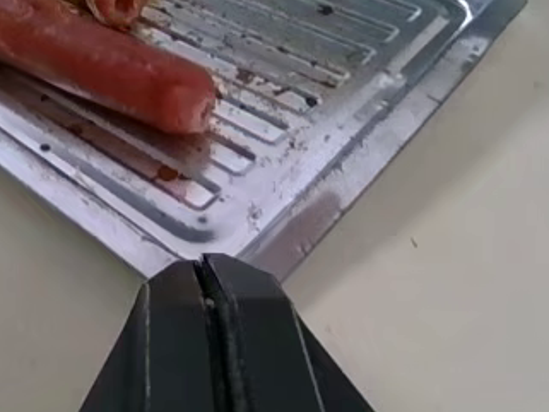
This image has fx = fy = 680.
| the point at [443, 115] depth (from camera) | 18.0 cm |
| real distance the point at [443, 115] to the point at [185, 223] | 7.9 cm |
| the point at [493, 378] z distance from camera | 12.6 cm |
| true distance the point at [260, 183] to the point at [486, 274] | 4.9 cm |
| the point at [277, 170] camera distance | 15.2 cm |
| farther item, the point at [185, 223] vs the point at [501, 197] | The point at [501, 197] |
